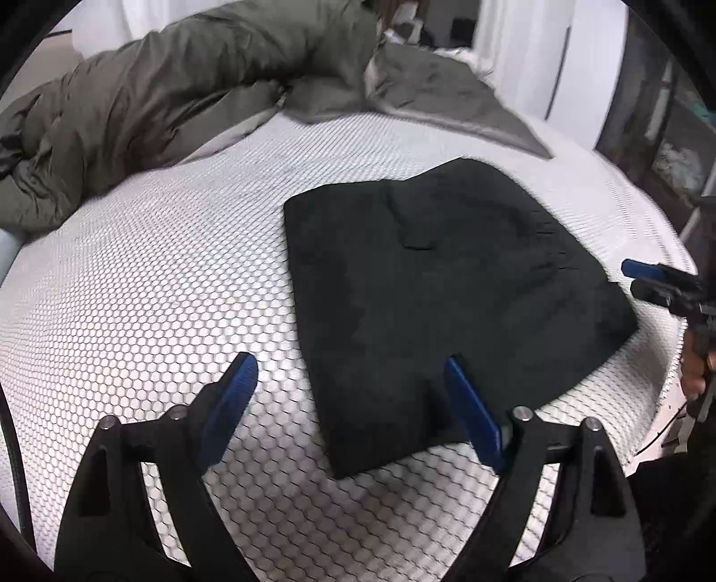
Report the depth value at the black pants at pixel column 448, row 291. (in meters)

0.207 m

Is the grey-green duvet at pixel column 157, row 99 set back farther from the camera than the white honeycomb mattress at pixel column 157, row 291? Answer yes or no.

Yes

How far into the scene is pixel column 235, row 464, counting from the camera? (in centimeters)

13.9 cm

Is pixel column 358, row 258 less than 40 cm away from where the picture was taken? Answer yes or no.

Yes

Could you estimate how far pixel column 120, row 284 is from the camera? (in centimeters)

23.0 cm

